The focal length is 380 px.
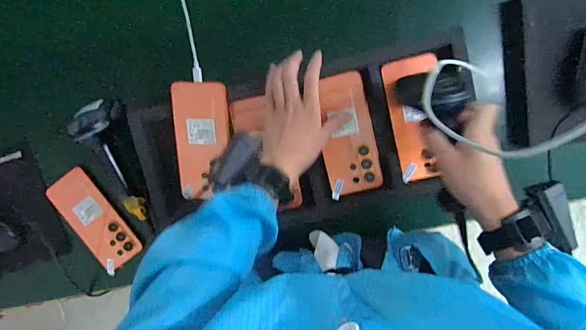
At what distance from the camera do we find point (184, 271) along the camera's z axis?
0.354m

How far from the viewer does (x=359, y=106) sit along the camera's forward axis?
0.540 metres

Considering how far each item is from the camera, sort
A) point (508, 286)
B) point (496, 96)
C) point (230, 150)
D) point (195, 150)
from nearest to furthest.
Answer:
point (508, 286) → point (230, 150) → point (195, 150) → point (496, 96)

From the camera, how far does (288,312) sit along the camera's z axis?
1.022 ft

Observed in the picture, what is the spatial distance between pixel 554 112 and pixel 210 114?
1.572ft

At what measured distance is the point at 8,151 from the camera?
0.609m

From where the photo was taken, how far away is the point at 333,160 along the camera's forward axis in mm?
549

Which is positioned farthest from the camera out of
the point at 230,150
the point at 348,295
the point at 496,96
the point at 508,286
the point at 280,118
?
the point at 496,96

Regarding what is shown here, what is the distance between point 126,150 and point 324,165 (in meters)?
0.292

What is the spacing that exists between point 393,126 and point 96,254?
0.542 m

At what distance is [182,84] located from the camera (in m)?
0.510

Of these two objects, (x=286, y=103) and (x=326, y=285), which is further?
(x=286, y=103)

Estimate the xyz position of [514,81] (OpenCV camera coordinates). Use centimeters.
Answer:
(33.0, -12.5, 56.3)

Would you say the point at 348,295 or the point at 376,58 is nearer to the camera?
the point at 348,295

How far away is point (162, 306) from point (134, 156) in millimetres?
302

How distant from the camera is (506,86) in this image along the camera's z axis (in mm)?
578

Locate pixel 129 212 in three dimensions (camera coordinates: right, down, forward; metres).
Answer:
(-0.256, 0.074, 0.592)

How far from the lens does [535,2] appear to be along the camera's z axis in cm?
51.8

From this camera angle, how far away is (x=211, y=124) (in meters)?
0.522

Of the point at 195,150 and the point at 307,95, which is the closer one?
the point at 307,95

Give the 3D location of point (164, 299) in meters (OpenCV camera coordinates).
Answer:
(-0.111, 0.116, 0.328)

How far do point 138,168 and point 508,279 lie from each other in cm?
49.3

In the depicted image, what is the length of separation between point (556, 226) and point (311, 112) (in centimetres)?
29.0
